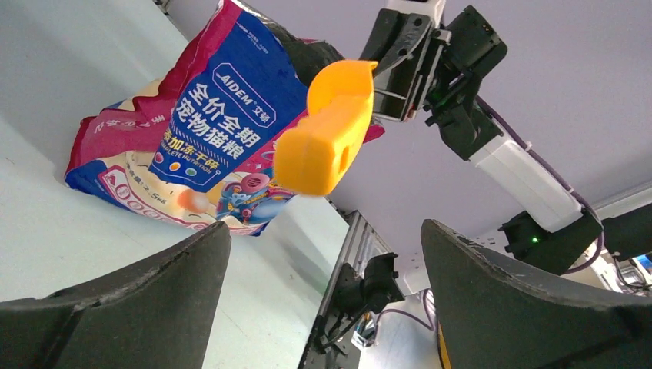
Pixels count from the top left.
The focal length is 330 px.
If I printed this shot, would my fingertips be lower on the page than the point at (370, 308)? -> no
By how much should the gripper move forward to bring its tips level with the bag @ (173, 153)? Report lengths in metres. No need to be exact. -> 0.16 metres
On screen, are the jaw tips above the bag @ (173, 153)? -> no
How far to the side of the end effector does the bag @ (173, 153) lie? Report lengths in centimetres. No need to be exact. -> 16 centimetres left
